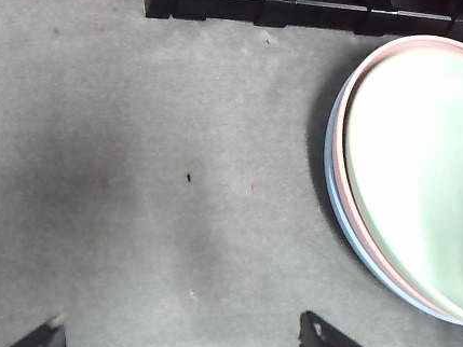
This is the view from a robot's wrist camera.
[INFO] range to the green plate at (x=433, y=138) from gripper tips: 310 mm.
